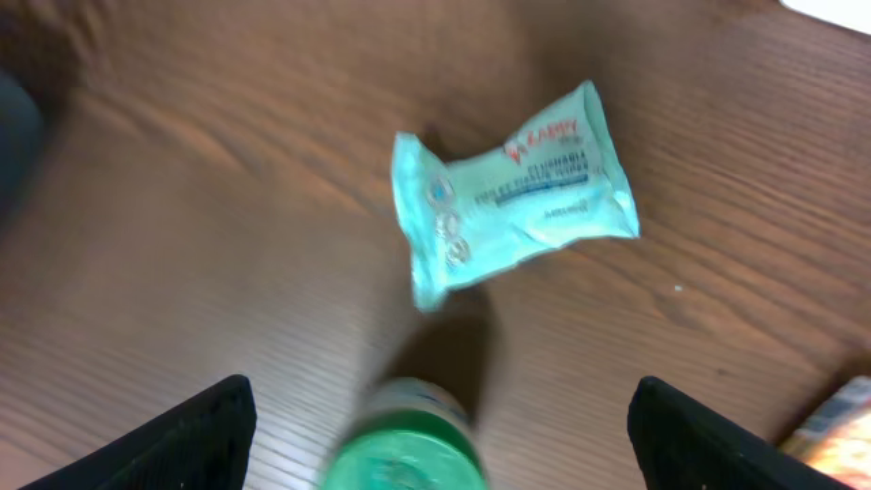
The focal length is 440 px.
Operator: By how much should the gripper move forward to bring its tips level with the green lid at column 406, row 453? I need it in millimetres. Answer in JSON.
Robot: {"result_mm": 31}
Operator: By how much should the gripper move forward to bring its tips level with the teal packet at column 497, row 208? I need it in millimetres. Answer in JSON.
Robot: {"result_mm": 128}
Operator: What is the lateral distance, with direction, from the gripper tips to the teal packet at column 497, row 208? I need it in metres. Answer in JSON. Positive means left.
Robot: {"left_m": -0.029}
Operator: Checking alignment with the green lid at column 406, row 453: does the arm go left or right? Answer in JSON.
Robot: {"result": "left"}
